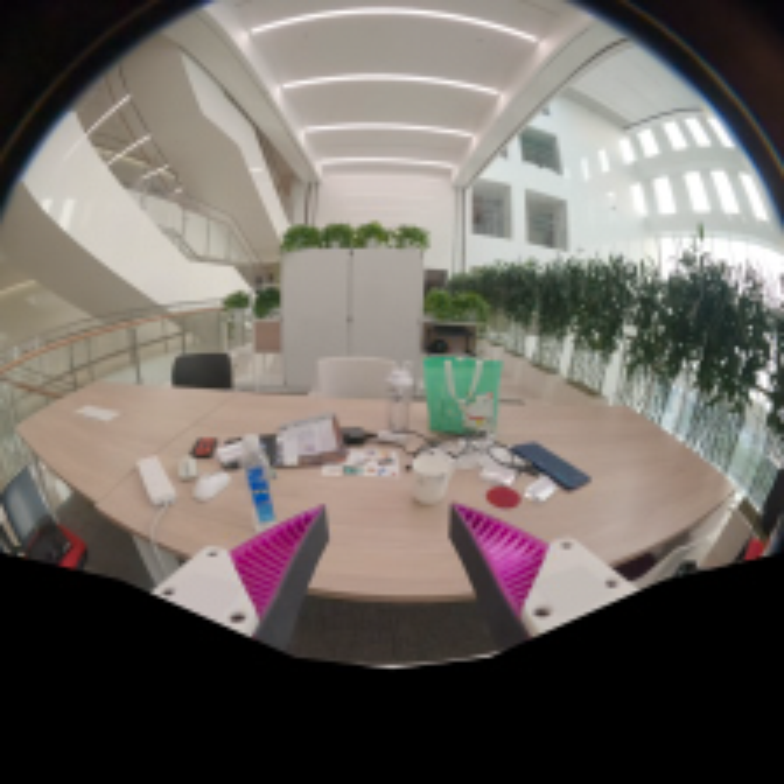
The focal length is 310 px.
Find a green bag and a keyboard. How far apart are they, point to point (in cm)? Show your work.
Green bag: at (460, 393), depth ~ 102.9 cm
Keyboard: at (561, 470), depth ~ 79.1 cm
Gap across the image ~ 35.6 cm
Depth gap = 102.9 - 79.1 = 23.8 cm
Straight-line distance = sqrt(gap across the image**2 + depth gap**2) = sqrt(35.6**2 + 23.8**2) = 42.8 cm
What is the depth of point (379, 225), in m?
3.098
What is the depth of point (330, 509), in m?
0.644
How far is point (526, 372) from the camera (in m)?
3.864
